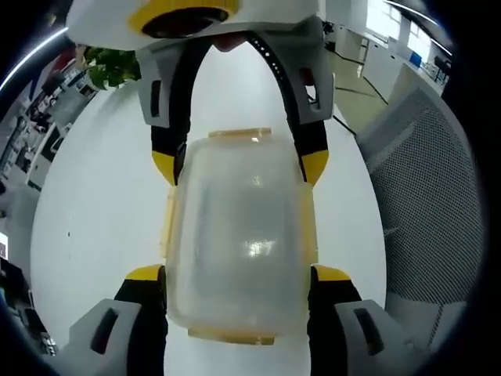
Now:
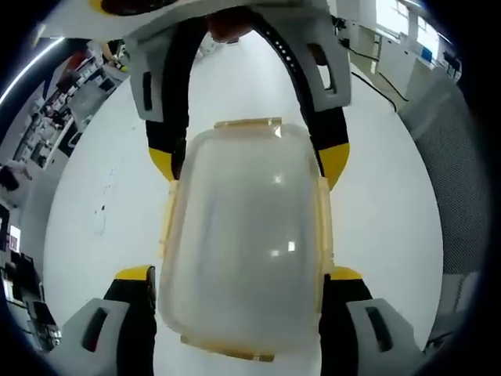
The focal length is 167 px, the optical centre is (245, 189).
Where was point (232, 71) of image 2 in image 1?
hidden
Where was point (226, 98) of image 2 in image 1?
hidden
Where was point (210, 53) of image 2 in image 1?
hidden
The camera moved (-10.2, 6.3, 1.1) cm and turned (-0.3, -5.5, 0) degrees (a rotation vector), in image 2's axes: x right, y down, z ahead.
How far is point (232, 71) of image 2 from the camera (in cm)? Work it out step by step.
Same point in image 1: hidden, so can't triangulate
Depth ≈ 33.9 cm
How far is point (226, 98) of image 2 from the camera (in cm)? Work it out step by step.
Same point in image 1: hidden, so can't triangulate
Depth ≈ 28.5 cm
